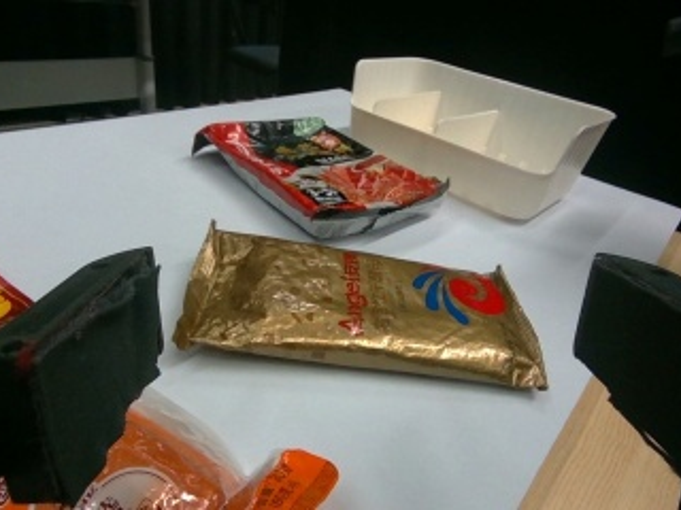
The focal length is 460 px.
the point at (156, 243) vs the point at (354, 362) closest ... the point at (354, 362)
the point at (262, 447) vs the point at (330, 45) closest ... the point at (262, 447)
the point at (439, 383) vs the point at (441, 26) closest ... the point at (439, 383)
